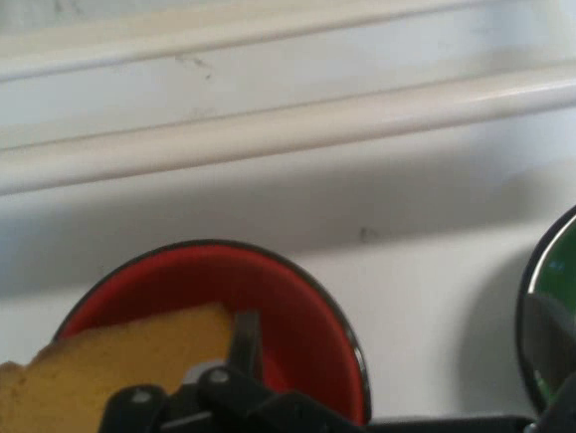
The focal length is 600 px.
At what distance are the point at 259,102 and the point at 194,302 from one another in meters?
0.139

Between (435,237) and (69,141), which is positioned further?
(435,237)

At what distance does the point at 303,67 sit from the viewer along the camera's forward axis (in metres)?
0.392

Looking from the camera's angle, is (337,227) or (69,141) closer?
(69,141)

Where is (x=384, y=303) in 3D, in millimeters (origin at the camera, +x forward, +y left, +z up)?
(340, -54, -49)

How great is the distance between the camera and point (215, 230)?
0.360m

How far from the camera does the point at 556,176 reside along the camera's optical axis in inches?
14.04

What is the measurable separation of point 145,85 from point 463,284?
0.235 meters

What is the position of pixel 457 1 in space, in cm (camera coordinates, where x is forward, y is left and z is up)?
(24.7, -6.8, 8.7)

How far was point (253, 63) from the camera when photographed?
395 mm

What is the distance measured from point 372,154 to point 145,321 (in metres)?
0.167

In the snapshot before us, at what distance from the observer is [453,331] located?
13.10 inches

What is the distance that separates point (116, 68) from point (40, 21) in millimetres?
70

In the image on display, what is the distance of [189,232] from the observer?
0.361 meters

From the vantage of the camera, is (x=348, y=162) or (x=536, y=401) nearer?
(x=536, y=401)

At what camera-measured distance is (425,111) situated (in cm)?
24.3

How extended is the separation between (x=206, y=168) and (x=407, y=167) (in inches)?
4.84

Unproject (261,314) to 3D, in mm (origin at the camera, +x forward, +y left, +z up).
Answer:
(320, 14, -52)

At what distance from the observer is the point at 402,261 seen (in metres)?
0.347

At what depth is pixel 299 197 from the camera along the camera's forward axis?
36.3 cm

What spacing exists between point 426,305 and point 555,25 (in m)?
0.200
